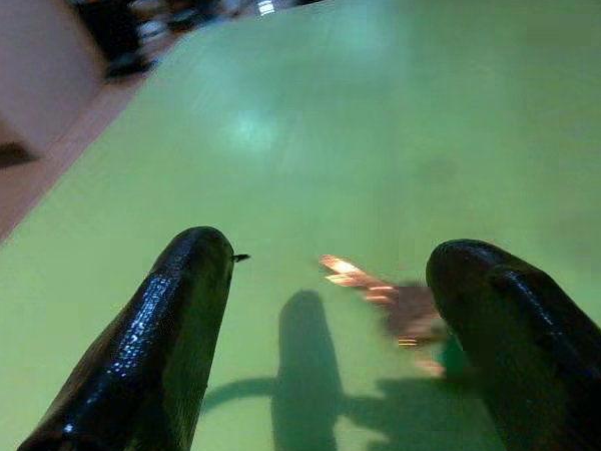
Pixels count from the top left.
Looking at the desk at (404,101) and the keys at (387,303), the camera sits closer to the keys.
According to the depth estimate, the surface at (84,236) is 22.6 cm from the camera.
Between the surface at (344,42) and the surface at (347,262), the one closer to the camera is the surface at (347,262).
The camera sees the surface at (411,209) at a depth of 17.1 cm.
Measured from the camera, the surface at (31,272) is 21.7 cm away.
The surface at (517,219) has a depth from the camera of 15.3 cm.
